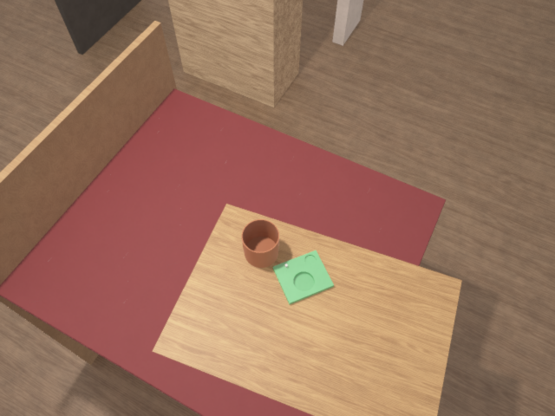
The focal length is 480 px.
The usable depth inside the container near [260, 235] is 3.3 in.
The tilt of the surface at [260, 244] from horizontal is 0°.
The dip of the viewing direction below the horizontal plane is 59°.
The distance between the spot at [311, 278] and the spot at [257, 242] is 6.6 in.
